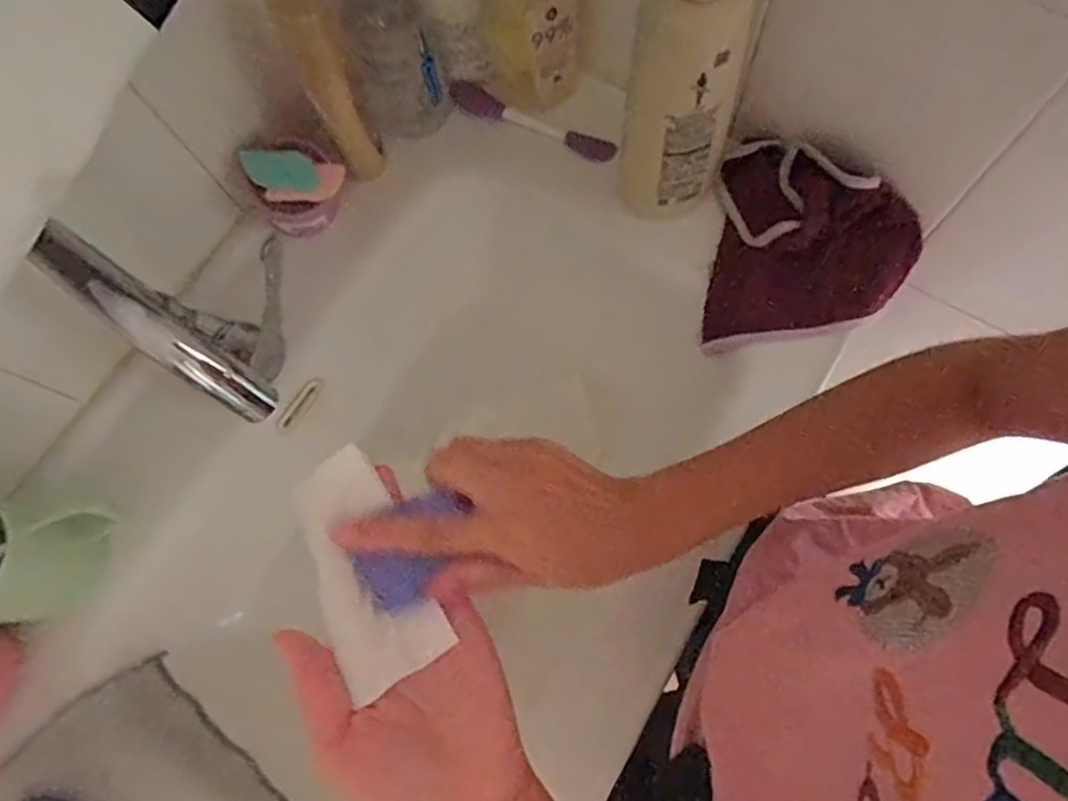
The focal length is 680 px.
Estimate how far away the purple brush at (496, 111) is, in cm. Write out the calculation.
Edge pixels: (449, 90), (612, 159)
True size across the view ~ 16.3 cm
Apparent size = sqrt((612 - 449)**2 + (159 - 90)**2) = 177 px
Distance = focal length * true size / apparent size = 680 * 16.3 / 177 = 62.6 cm
